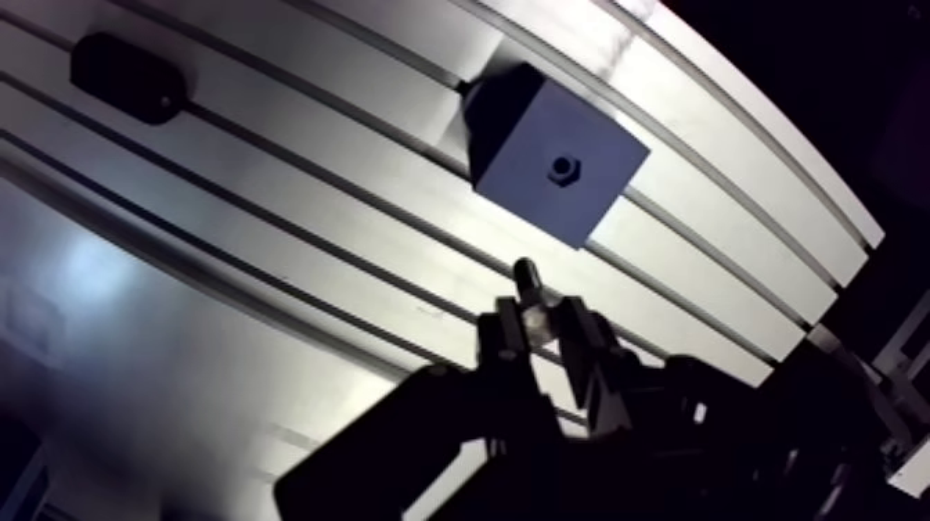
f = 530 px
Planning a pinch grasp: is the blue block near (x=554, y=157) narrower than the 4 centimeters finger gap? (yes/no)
no

